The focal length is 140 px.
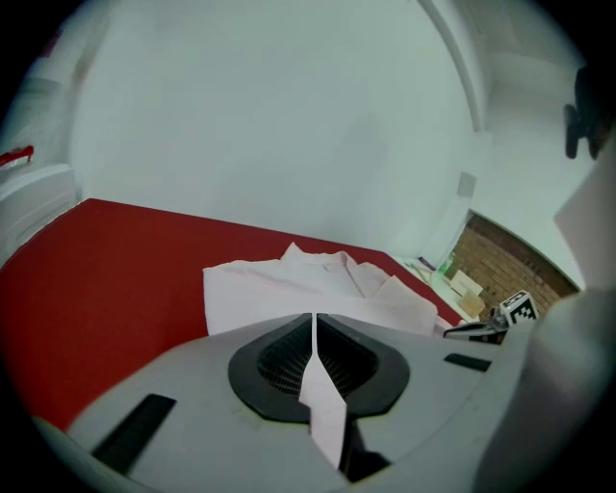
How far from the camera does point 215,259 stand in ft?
0.718

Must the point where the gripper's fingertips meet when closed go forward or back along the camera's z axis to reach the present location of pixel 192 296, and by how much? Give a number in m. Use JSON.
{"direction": "forward", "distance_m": 0.035}

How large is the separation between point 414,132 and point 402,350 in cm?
75.3

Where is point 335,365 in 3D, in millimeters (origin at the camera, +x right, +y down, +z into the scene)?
(16, 81, 80)

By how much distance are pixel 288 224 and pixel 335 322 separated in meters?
0.363

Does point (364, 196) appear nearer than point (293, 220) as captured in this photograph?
No

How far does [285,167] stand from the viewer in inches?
13.33

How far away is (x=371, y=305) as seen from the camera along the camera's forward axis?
10.65 inches

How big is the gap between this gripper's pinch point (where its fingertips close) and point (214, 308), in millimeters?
119

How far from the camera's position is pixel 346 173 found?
0.422m

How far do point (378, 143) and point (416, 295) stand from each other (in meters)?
0.498

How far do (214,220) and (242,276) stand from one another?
8.92 inches

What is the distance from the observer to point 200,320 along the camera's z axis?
5.00 inches

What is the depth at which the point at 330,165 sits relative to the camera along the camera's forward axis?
1.268 ft

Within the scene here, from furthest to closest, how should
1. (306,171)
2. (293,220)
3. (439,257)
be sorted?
(439,257) → (293,220) → (306,171)

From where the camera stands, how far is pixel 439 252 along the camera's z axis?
3.401 ft

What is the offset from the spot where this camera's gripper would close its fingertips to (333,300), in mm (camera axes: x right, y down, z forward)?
(31, 44, 129)

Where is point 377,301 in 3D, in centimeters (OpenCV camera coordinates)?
(14.5, 12.5, 28.8)

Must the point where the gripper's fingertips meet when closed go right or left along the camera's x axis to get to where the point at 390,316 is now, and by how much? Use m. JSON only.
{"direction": "right", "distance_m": 0.154}

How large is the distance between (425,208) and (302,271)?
0.932 metres

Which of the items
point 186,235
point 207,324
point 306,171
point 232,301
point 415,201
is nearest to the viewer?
point 207,324

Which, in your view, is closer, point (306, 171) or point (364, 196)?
point (306, 171)

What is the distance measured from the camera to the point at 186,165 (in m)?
0.235

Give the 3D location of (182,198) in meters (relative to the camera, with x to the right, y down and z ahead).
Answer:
(-0.298, -0.106, 0.264)

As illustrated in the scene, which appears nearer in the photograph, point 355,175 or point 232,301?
point 232,301

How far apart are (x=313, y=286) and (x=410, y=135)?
683 mm

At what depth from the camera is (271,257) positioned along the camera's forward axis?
11.73 inches
